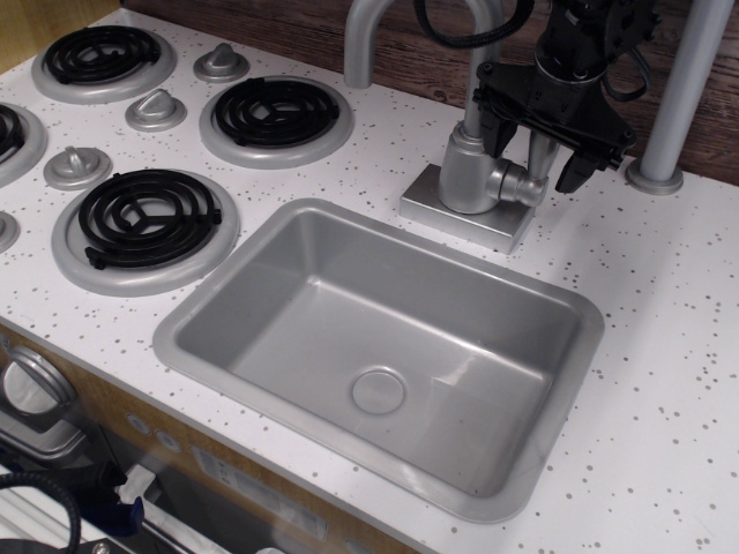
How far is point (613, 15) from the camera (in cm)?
32.3
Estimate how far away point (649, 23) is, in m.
0.35
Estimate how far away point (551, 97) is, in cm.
40.2
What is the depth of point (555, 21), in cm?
36.0
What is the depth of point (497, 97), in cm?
43.9
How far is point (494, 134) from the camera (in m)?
0.46
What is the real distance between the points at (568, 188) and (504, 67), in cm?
9.1
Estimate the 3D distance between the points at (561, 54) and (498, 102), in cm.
7.1
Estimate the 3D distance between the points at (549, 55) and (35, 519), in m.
0.33
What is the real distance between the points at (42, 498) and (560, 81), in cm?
31.6
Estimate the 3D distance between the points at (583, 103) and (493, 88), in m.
0.06
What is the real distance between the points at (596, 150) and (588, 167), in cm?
1.2
